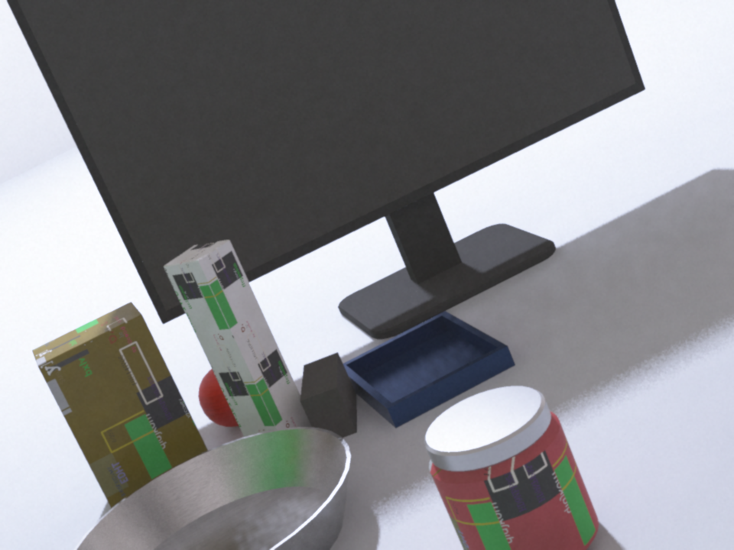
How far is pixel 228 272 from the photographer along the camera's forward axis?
1.145 meters

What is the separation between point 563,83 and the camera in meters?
1.445

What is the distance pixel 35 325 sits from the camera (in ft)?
6.604

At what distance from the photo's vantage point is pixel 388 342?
128.9 cm

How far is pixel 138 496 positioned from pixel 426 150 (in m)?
0.502

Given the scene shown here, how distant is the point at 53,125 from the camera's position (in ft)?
12.522

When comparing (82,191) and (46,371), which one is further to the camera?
(82,191)

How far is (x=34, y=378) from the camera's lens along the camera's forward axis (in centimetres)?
174.5

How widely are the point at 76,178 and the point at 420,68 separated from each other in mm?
2028

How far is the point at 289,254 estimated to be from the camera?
1.391 metres

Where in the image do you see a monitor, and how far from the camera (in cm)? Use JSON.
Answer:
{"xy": [321, 126], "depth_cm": 137.6}

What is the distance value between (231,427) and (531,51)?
0.513 metres

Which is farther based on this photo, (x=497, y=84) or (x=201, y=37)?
(x=497, y=84)

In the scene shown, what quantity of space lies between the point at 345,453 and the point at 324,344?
39.5 cm

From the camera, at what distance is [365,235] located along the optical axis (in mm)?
1753

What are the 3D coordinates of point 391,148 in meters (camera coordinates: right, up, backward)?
(0.026, 0.133, -1.402)

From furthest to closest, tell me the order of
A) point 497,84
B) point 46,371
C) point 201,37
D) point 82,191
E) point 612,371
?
point 82,191, point 497,84, point 201,37, point 46,371, point 612,371

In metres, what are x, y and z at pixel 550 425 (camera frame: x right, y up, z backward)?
(0.116, -0.095, -0.840)

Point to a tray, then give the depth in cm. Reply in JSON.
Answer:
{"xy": [426, 367], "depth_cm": 123.8}
